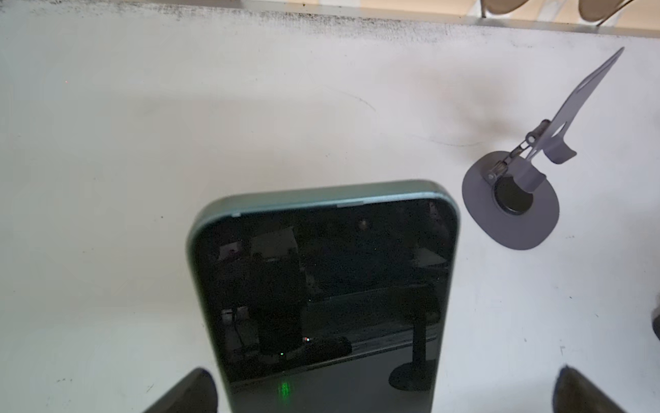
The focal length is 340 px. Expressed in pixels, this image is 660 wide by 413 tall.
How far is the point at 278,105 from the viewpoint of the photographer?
30.5 cm

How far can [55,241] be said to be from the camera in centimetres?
26.0

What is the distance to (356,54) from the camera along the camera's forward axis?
0.329 m

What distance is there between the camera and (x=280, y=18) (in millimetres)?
341

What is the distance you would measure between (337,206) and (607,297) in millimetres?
277

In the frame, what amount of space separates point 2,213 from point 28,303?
0.064m

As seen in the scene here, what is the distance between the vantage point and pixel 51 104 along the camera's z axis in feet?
0.985

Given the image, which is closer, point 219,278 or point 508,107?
point 219,278

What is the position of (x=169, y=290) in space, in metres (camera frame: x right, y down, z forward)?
(-0.102, 0.051, 0.247)

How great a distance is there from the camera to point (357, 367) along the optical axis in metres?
0.115

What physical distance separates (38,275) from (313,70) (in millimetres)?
240

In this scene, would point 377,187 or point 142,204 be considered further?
point 142,204

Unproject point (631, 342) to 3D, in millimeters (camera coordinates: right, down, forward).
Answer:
(230, 98, 228)

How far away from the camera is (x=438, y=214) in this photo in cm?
8.9

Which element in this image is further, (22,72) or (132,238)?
(22,72)

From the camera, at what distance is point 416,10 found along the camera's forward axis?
0.375 meters

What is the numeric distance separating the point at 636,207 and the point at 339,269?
0.329 m
